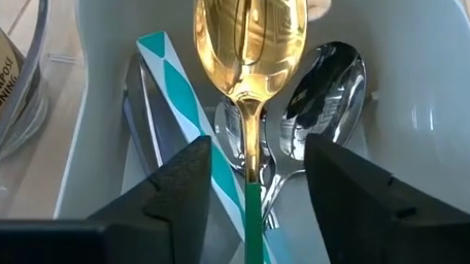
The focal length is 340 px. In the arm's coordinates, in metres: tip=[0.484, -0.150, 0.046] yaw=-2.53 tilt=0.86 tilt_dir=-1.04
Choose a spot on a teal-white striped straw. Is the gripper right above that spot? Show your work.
Teal-white striped straw: pixel (195, 124)
Where the gripper would land: (259, 148)
Error right in the picture ≈ -0.021 m
Error up in the picture ≈ 0.019 m
Picture right, in the arm's axes = (cos(yaw), sin(yaw)) = (cos(-2.53), sin(-2.53)) = (-0.819, -0.574)
Picture up, in the arm's axes = (-sin(yaw), cos(yaw)) = (0.574, -0.819)
Move = error right * picture right + error up * picture up = -0.021 * (-0.819, -0.574) + 0.019 * (0.574, -0.819) = (0.028, -0.004) m
Goal = tip + move = (0.484, -0.150) + (0.028, -0.004) = (0.512, -0.154) m
Distance to move = sqrt(0.028^2 + (-0.004)^2) = 0.028 m
Lined up (within 0.02 m)? 0.028 >= 0.02, so no
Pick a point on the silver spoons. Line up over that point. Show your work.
Silver spoons: pixel (324, 102)
Where the gripper would land: (259, 148)
Error right in the picture ≈ 0.037 m
Error up in the picture ≈ 0.034 m
Picture right, in the arm's axes = (cos(yaw), sin(yaw)) = (cos(-2.53), sin(-2.53)) = (-0.819, -0.574)
Picture up, in the arm's axes = (-sin(yaw), cos(yaw)) = (0.574, -0.819)
Move = error right * picture right + error up * picture up = 0.037 * (-0.819, -0.574) + 0.034 * (0.574, -0.819) = (-0.011, -0.049) m
Goal = tip + move = (0.484, -0.150) + (-0.011, -0.049) = (0.473, -0.199) m
Distance to move = sqrt((-0.011)^2 + (-0.049)^2) = 0.050 m
Lined up before moving (within 0.02 m)? 0.050 >= 0.02, so no
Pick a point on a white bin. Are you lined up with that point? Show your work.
White bin: pixel (411, 117)
Where the gripper would land: (259, 148)
Error right in the picture ≈ 0.073 m
Error up in the picture ≈ 0.024 m
Picture right, in the arm's axes = (cos(yaw), sin(yaw)) = (cos(-2.53), sin(-2.53)) = (-0.819, -0.574)
Picture up, in the arm's axes = (-sin(yaw), cos(yaw)) = (0.574, -0.819)
Move = error right * picture right + error up * picture up = 0.073 * (-0.819, -0.574) + 0.024 * (0.574, -0.819) = (-0.046, -0.062) m
Goal = tip + move = (0.484, -0.150) + (-0.046, -0.062) = (0.438, -0.212) m
Distance to move = sqrt((-0.046)^2 + (-0.062)^2) = 0.077 m
Lined up (within 0.02 m)? 0.077 >= 0.02, so no
